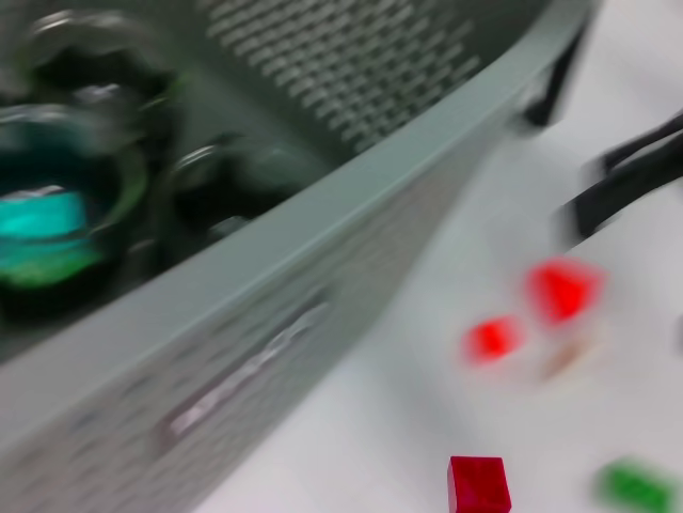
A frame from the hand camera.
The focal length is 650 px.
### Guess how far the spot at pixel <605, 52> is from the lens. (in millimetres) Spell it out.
five hundred sixty-nine millimetres

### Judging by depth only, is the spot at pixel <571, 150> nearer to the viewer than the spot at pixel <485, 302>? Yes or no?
no

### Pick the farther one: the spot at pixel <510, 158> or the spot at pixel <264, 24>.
the spot at pixel <510, 158>

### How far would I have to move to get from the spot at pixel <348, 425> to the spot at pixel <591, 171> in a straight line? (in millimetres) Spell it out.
two hundred seventy-six millimetres

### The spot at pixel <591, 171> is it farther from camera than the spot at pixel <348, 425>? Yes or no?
yes

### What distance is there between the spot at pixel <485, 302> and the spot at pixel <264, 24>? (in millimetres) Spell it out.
one hundred eighty-seven millimetres

